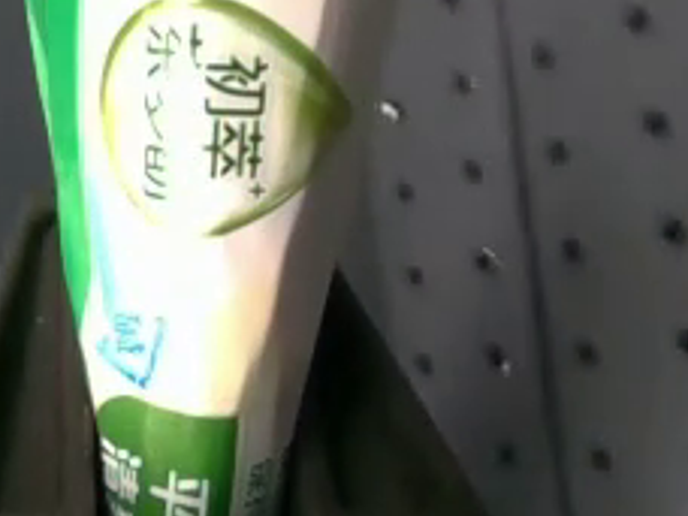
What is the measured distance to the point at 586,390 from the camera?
27.6 centimetres

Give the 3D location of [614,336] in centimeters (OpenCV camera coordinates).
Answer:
(6.4, 1.9, 27.0)

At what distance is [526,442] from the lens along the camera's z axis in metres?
0.290

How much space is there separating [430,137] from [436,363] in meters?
0.067

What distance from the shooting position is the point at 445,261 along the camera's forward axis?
30.4 cm

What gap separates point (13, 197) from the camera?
25.6 cm

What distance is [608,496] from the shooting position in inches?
10.74

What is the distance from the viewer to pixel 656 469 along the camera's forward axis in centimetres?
26.3

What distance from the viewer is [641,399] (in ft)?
0.874

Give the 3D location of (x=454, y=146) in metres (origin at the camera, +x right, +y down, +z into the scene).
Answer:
(0.030, -0.032, 0.301)

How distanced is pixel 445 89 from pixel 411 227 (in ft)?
0.138

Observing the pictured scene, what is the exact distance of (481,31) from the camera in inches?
11.58

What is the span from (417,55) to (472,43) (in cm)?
1.9

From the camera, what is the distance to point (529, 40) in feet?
0.931

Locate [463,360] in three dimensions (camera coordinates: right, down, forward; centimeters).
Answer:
(3.2, 2.9, 30.2)
